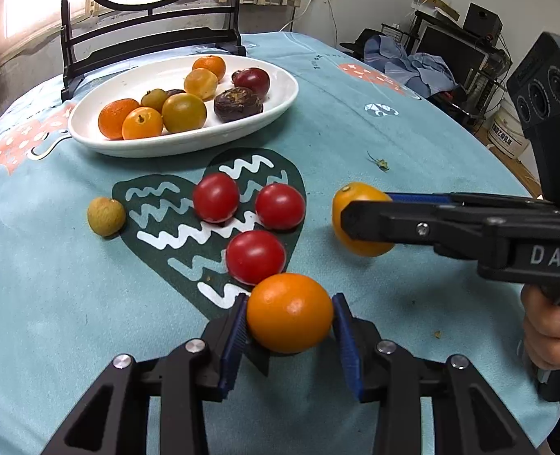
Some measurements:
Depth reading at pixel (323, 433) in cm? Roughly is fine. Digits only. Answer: 9
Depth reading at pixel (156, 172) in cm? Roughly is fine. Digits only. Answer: 18
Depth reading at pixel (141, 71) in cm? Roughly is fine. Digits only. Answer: 27
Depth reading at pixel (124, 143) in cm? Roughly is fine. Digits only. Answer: 14
